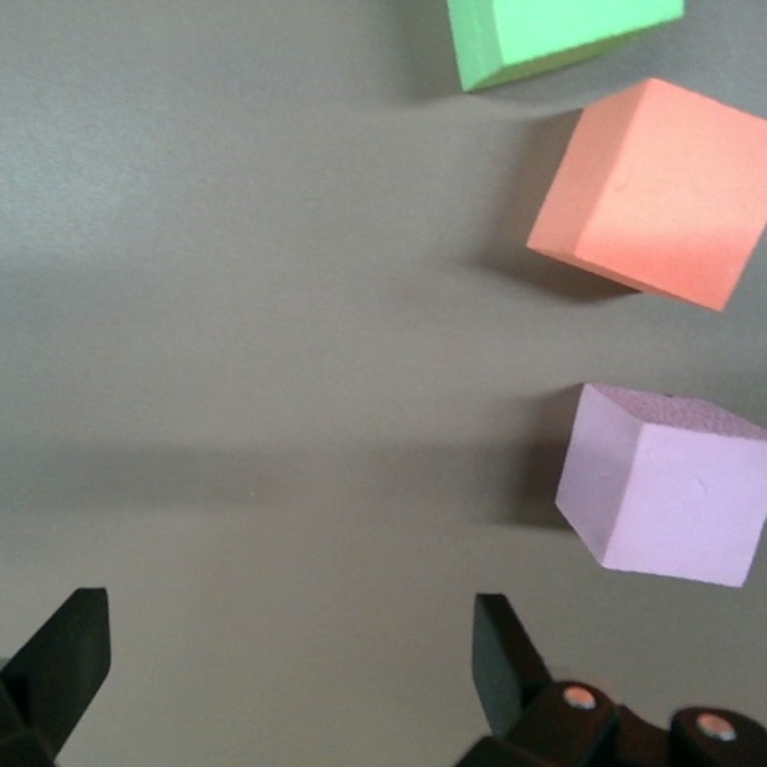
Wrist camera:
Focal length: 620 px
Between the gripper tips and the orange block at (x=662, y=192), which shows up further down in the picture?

the gripper tips

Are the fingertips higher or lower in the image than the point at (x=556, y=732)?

higher

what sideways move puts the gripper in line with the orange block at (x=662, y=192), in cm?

12.5 centimetres right

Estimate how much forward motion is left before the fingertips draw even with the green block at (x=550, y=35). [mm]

approx. 53 millimetres

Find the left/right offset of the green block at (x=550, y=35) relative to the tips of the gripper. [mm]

82 millimetres right

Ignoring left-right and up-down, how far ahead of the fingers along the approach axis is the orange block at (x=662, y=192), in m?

approx. 0.060 metres

